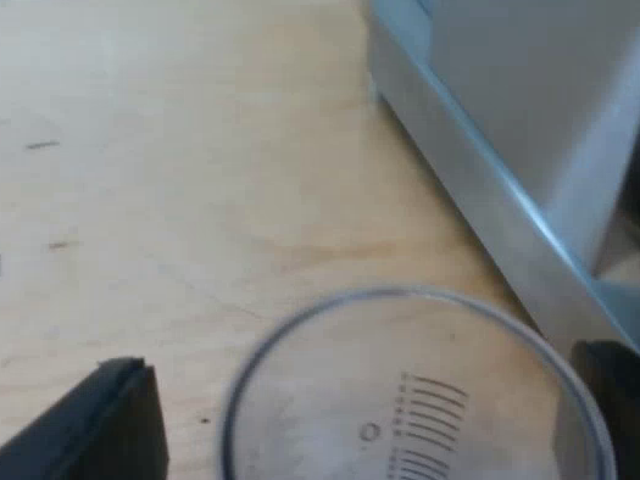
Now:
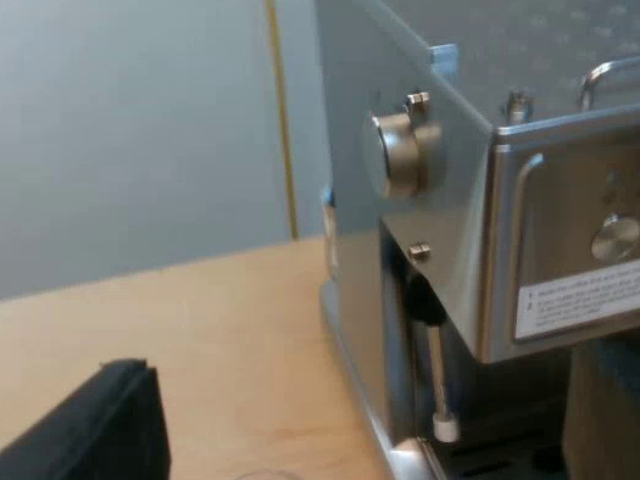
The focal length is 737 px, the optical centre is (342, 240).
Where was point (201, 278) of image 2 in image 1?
[136, 3]
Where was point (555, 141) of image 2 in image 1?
out of view
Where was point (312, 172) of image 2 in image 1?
out of view
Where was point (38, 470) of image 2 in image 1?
on the gripper
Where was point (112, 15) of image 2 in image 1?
out of view
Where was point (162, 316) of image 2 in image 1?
[66, 54]
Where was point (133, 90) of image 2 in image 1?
out of view
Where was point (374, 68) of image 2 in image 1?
out of view
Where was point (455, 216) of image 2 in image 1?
out of view
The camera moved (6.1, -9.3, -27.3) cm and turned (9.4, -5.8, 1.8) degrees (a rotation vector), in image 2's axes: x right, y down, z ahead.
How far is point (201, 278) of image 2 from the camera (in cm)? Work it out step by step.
In image 1: (136, 3)
Lens distortion: small
With the camera's turn undone = (136, 3) rotated by (-9.4, 5.8, -1.8) degrees = (216, 140)
Disparity in y = 140 - 278 = -138 px
Pixels from centre = 140 - 240 = -100 px
Depth = (focal length · move down - pixels from centre · move ahead) / disparity = (737 · (-9.3) - (-100) · (-27.3)) / (-138) = (-6854.1 - 2730) / (-138) = -9584.1 / (-138) = 69.5 cm
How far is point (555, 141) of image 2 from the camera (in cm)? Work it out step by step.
In image 1: out of view, so can't triangulate
Depth by eye ≈ 23.0 cm
